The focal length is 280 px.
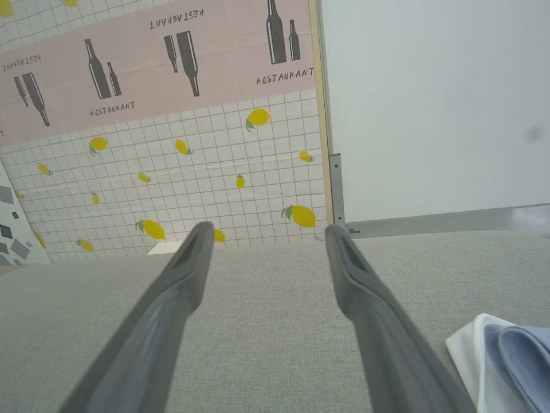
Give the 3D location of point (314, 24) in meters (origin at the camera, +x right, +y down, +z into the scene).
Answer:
(0.113, -0.512, 0.794)

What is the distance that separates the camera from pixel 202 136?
3.096 feet

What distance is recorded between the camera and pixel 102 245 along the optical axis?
1.166 m

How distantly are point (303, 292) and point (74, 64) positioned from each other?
1.057 m

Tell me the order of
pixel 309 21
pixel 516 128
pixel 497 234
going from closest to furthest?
1. pixel 497 234
2. pixel 309 21
3. pixel 516 128

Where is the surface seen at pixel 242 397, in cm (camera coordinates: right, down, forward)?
(-2.8, 16.5, 24.1)

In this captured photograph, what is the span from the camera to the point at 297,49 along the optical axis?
0.825 metres

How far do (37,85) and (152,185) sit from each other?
0.526 m

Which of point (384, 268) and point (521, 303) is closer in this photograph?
point (521, 303)

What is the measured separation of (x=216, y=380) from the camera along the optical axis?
0.847 ft

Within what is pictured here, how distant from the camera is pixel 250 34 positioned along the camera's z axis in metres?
0.821

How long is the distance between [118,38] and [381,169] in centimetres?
102.1

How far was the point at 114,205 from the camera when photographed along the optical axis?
3.547 feet

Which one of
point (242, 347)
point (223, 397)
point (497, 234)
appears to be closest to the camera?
point (223, 397)

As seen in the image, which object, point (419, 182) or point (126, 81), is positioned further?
point (419, 182)

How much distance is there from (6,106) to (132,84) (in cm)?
53.7

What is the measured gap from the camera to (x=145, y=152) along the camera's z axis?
98.5 cm

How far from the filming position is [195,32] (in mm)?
829

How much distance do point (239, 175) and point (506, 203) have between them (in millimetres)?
1024

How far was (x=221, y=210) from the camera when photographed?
1.038 meters

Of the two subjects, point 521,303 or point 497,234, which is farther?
point 497,234

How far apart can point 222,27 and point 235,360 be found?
878mm

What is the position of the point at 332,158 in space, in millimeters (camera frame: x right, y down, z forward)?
(216, -180, 1077)
